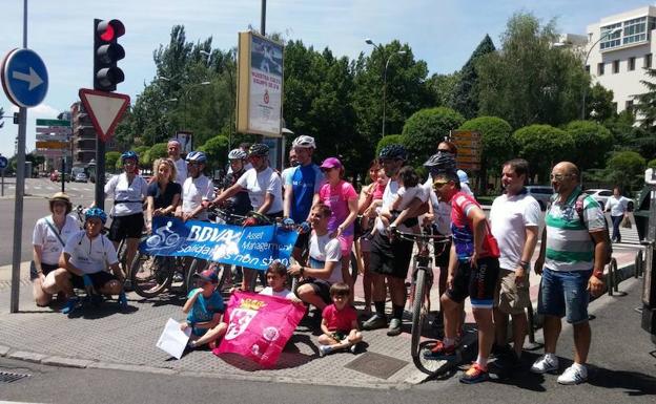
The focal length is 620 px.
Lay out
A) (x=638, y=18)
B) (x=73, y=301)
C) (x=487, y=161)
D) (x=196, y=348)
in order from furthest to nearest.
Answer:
1. (x=638, y=18)
2. (x=487, y=161)
3. (x=73, y=301)
4. (x=196, y=348)

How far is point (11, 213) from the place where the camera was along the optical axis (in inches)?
976

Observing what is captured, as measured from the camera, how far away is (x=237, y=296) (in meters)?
6.17

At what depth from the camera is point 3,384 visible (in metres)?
5.15

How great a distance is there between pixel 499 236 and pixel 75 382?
12.5 ft

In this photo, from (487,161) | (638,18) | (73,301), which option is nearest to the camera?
(73,301)

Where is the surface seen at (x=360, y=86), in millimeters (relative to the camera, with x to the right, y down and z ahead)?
(3109, -11213, 60344)

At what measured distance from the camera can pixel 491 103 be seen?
1954 inches

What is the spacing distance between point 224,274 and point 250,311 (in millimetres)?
1935

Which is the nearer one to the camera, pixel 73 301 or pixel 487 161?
pixel 73 301

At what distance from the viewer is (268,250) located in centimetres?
689

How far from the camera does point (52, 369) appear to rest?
5.57m

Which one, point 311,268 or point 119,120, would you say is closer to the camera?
point 311,268

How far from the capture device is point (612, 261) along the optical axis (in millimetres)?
9469

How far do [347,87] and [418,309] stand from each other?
52.8m

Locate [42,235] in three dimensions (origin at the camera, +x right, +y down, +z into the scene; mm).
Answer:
(-3467, 409, 7559)

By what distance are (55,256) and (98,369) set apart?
8.41 ft

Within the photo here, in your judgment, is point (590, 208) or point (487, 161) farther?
point (487, 161)

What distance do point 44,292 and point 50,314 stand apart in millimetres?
335

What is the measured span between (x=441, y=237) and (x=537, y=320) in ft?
7.88

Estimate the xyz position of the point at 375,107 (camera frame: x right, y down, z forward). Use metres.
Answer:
(4.50, -8.90, 58.56)

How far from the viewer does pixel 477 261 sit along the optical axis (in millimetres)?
5102

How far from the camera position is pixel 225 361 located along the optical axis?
227 inches
